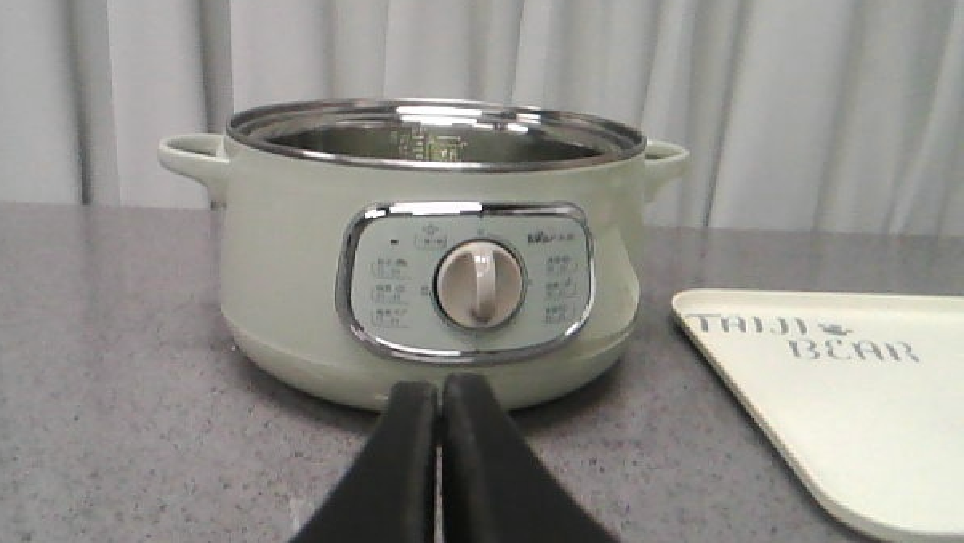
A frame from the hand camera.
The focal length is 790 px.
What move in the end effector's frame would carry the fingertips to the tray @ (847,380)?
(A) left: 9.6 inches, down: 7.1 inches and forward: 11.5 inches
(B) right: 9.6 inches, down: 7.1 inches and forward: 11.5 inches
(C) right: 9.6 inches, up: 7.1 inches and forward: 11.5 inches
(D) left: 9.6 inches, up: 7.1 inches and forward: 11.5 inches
(B) right: 9.6 inches, down: 7.1 inches and forward: 11.5 inches
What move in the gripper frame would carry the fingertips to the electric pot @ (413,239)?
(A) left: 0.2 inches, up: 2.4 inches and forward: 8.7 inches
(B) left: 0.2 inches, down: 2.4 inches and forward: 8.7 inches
(B) left: 0.2 inches, down: 2.4 inches and forward: 8.7 inches
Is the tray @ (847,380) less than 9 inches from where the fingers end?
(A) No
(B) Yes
(A) No
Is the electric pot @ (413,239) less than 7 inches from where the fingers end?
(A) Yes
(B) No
(B) No
